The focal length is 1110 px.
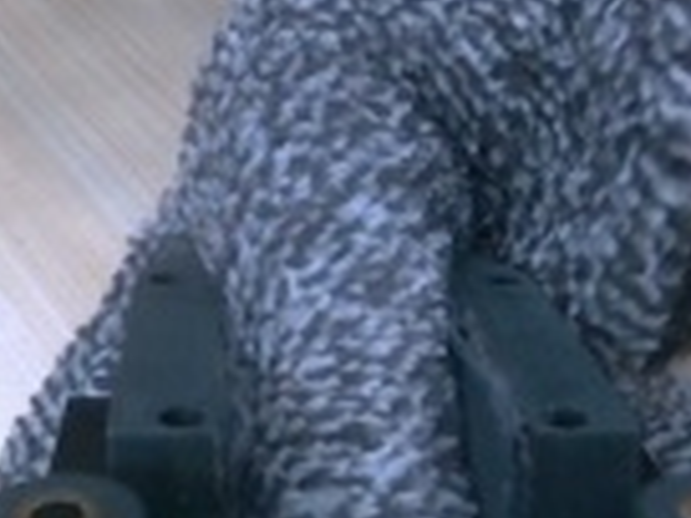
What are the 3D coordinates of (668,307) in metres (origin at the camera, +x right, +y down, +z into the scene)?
(0.023, 0.004, 0.084)

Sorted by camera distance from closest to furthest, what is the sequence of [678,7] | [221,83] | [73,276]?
1. [678,7]
2. [221,83]
3. [73,276]

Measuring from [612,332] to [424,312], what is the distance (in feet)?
0.046

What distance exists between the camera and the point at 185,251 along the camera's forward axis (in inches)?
3.79

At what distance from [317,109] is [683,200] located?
0.098ft

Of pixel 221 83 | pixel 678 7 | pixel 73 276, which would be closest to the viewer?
pixel 678 7

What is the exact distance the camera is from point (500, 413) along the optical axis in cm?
7.5

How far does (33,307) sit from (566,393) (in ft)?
0.322

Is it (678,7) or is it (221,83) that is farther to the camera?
(221,83)

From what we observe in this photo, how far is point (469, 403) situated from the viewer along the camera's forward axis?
0.080 metres

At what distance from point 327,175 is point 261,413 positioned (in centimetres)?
2.1

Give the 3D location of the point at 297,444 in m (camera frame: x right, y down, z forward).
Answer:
(-0.004, 0.013, 0.079)

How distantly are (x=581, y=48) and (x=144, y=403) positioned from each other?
4.1cm

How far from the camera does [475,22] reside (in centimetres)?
8.8

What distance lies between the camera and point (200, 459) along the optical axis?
6.8 centimetres

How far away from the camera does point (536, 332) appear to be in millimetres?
82

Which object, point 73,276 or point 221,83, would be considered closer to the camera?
point 221,83

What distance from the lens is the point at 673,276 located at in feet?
0.271

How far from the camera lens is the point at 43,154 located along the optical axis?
16.6 centimetres

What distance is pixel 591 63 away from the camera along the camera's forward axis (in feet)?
0.272

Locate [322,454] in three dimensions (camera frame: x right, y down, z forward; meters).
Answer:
(-0.002, 0.014, 0.078)

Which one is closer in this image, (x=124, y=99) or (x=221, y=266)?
(x=221, y=266)
